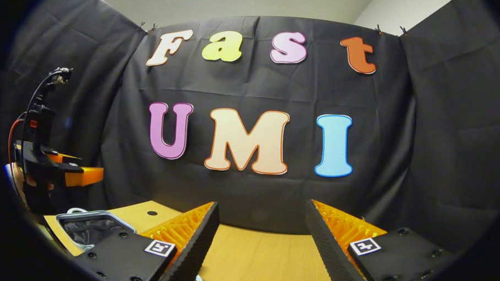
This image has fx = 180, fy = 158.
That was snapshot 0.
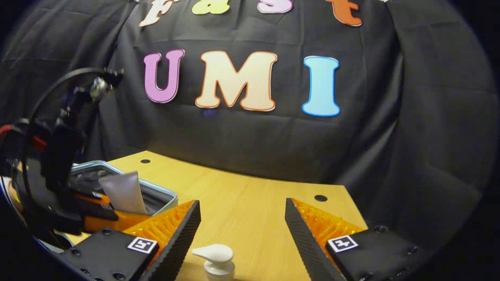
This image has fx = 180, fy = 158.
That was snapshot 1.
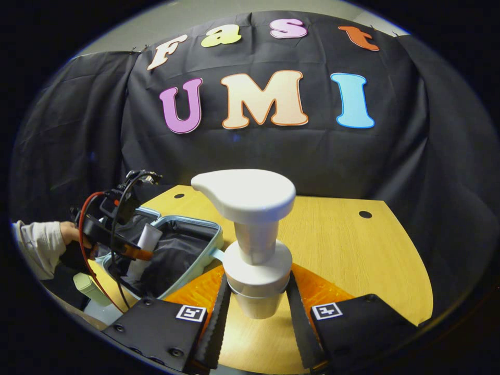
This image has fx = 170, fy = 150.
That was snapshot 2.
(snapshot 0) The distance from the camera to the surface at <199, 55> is 83.4cm.
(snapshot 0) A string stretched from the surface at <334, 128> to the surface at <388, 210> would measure 57.6cm.
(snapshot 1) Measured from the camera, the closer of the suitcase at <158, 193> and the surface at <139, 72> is the suitcase at <158, 193>.
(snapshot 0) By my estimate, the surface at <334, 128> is 69.2cm from the camera.
